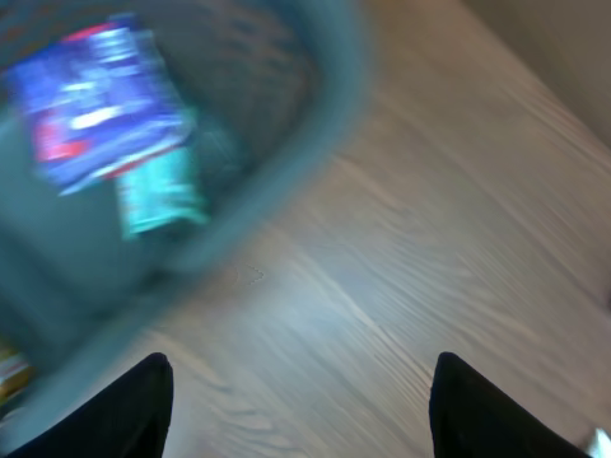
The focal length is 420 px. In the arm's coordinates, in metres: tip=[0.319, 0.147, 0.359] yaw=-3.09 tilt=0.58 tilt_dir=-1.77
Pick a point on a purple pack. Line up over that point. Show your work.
Purple pack: at (93, 94)
Spot straight below the gripper: (239, 294)
Error right in the image ≈ -0.132 m
Error up in the image ≈ 0.174 m
Image right, in the arm's axes = (cos(yaw), sin(yaw)) = (cos(-3.09), sin(-3.09)) = (-0.999, -0.052)
Image up, in the arm's axes = (-sin(yaw), cos(yaw)) = (0.052, -0.999)
Move = error right * image right + error up * image up = -0.132 * (-0.999, -0.052) + 0.174 * (0.052, -0.999) = (0.141, -0.167) m
Goal = tip + move = (0.319, 0.147) + (0.141, -0.167) = (0.460, -0.020) m
Length of the move = sqrt(0.141^2 + (-0.167)^2) = 0.219 m
Lined up to begin with (within 0.02 m)? 0.219 >= 0.02, so no
